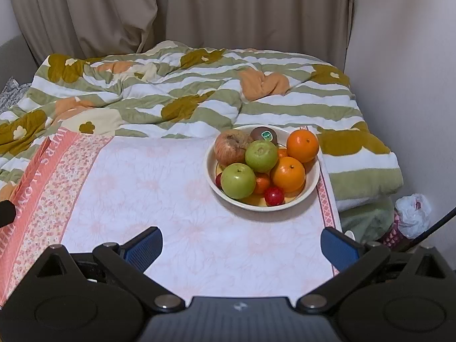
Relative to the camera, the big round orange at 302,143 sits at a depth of four hundred six millimetres.
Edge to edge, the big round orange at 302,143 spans fifty-seven millimetres.
